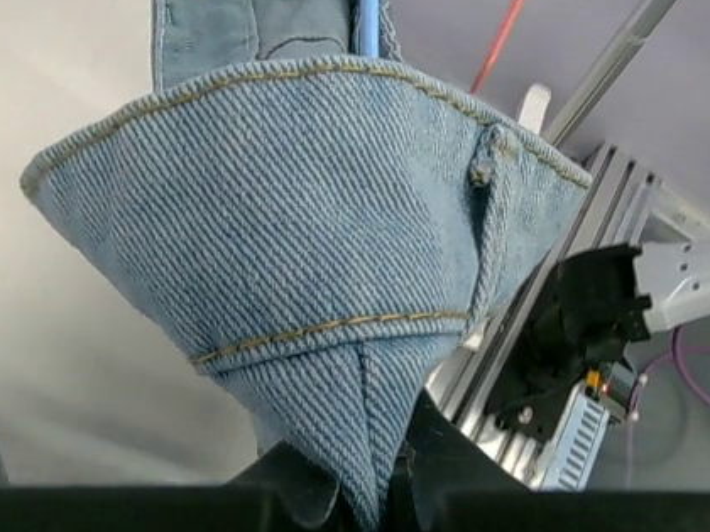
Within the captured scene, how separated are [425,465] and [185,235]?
0.044 m

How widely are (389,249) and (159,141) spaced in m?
0.034

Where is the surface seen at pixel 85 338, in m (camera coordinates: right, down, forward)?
(-0.217, 0.059, 0.542)

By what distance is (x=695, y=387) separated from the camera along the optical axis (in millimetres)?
688

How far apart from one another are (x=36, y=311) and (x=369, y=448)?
0.523m

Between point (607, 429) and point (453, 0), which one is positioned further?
point (453, 0)

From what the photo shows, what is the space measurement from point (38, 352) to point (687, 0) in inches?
27.13

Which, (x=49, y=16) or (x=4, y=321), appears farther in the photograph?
(x=49, y=16)

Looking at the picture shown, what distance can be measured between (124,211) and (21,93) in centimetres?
62.7

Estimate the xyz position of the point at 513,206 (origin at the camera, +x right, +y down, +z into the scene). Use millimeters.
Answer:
(26, -10, 107)

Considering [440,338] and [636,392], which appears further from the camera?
[636,392]

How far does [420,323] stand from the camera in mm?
90

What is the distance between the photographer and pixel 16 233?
56.8cm

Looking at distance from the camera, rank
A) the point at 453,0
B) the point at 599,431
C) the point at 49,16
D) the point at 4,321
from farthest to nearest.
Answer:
1. the point at 453,0
2. the point at 49,16
3. the point at 599,431
4. the point at 4,321

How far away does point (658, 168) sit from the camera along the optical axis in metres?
0.813

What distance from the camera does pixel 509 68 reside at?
2.695ft

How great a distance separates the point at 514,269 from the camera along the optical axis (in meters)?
0.111

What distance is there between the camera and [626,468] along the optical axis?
621 millimetres

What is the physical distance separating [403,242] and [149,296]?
0.036 meters

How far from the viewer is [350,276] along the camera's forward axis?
0.087 m

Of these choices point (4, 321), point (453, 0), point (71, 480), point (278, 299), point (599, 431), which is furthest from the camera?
point (453, 0)

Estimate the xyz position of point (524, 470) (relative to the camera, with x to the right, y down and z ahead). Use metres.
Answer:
(0.156, 0.187, 0.590)

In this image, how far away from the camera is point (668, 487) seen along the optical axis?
0.625 m
